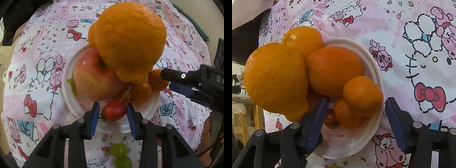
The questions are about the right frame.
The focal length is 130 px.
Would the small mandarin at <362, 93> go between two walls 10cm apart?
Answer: Yes
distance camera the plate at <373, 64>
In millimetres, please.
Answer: 164mm
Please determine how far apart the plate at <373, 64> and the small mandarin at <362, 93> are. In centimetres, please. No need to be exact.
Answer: 5cm
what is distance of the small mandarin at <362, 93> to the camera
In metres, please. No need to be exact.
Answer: 0.12m
